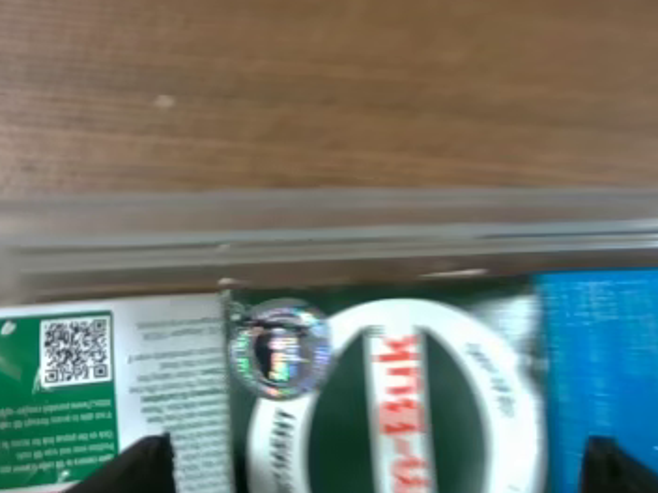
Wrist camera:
Query: To put the green-and-white box at (43, 404) dead centre, is aiming the camera a bit more to the left the correct fix?
A. yes B. no
Result: A
Query: Turning the camera which way, right or left, would fail to move the green-and-white box at (43, 404) toward the centre of the frame?
A. right B. left
Result: A
